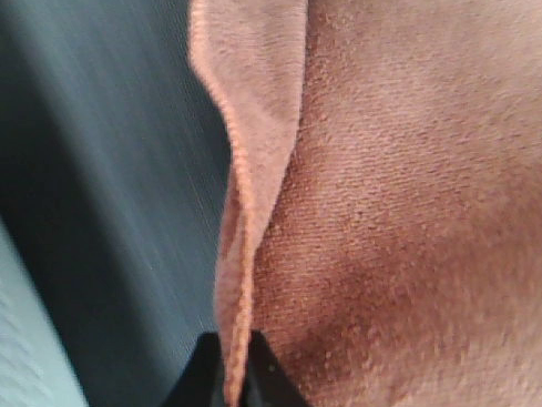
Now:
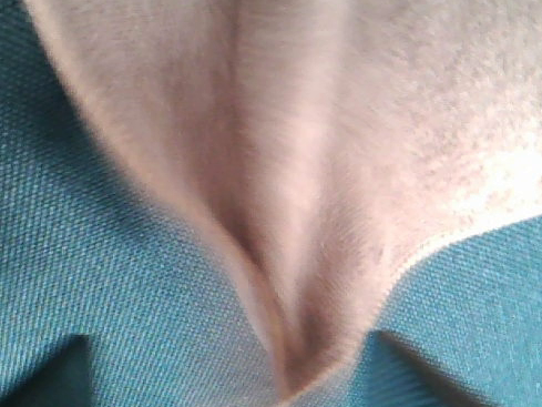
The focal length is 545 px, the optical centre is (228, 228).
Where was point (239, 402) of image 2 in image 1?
out of view
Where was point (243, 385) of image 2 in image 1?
out of view
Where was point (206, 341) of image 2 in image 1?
out of view
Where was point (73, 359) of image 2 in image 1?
on the gripper
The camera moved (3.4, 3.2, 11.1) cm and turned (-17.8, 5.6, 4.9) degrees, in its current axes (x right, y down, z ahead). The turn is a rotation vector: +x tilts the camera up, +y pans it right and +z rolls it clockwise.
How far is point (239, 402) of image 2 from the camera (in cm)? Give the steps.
Match in image 1: out of view, so can't triangulate
Depth by eye ≈ 21.0 cm
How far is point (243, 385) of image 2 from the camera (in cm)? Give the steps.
Match in image 1: out of view, so can't triangulate
Depth by eye ≈ 20.4 cm
